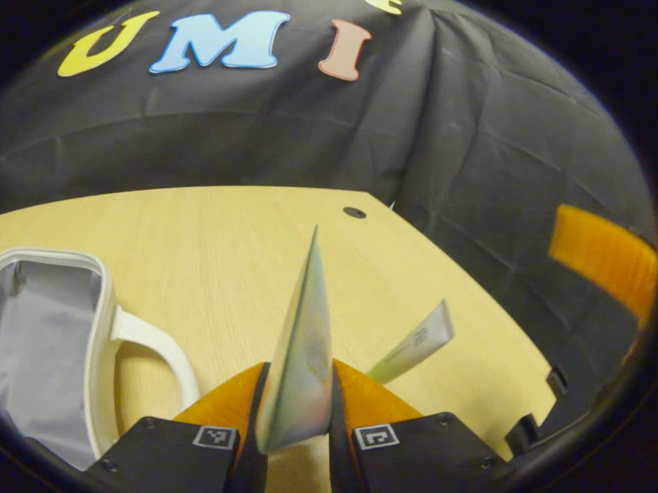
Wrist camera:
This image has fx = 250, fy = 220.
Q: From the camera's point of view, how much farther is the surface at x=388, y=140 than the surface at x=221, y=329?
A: 67.6 cm
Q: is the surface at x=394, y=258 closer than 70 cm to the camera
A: yes
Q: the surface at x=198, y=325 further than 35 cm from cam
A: no
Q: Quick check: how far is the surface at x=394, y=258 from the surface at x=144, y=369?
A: 46.5 cm
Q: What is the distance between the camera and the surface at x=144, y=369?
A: 16.4 cm
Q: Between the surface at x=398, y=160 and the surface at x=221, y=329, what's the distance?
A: 101.1 cm
